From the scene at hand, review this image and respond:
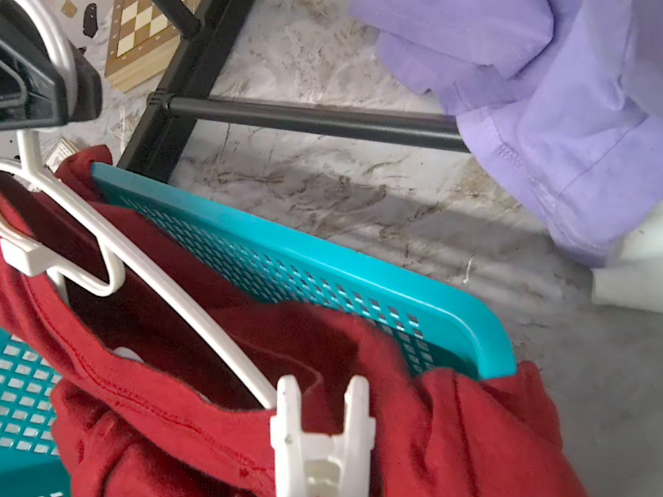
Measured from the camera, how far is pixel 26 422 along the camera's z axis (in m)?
0.363

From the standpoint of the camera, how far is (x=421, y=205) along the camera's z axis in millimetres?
343

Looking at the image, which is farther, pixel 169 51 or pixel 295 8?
pixel 169 51

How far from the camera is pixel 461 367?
21.2cm

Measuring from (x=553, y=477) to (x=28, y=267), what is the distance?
0.701 ft

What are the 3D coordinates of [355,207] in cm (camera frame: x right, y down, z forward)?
(1.9, -2.9, 36.7)

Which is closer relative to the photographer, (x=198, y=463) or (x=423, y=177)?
(x=198, y=463)

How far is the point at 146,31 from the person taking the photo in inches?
21.54

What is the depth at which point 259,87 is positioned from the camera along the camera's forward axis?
18.49 inches

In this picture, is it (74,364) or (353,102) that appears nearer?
(74,364)

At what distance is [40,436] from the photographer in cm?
37.1

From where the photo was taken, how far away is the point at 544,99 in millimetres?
252

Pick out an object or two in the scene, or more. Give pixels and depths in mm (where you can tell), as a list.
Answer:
- white hanger [134,251]
- white clothespin [320,455]: 99 mm

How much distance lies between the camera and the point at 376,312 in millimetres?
240

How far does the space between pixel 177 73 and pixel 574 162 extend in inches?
14.99

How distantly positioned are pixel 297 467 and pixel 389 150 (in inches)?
12.04

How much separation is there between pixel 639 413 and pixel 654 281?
0.214ft

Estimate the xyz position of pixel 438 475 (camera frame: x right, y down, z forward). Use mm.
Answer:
(37, 74, 162)
